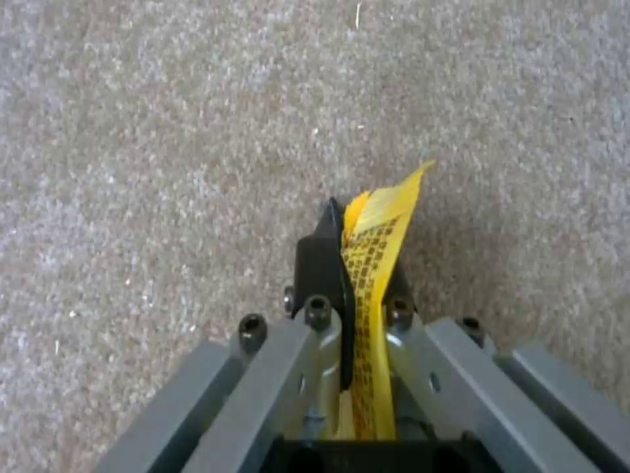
Prompt: Is the gap between the camera and the yellow wrapper smaller than 50 mm? Return a boolean.
Response: False

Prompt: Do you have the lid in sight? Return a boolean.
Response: False

Prompt: What is the depth value of the surface at x=379, y=403, in millimetres?
Response: Estimated at 96 mm.

